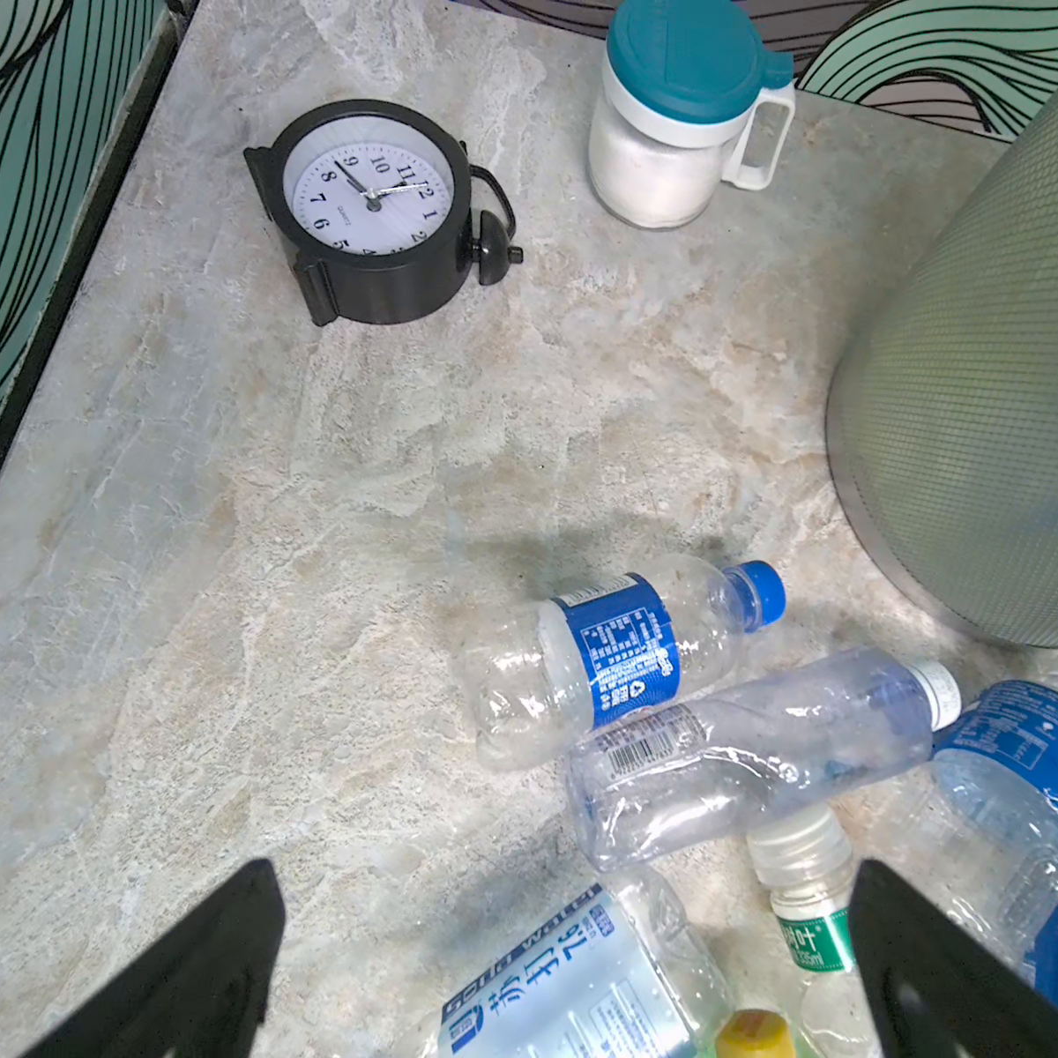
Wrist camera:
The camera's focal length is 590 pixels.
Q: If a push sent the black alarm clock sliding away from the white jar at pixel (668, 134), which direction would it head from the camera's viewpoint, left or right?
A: Left
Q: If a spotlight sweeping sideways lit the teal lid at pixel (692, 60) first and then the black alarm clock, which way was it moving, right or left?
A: Left
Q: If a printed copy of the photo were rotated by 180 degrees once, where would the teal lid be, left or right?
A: Left
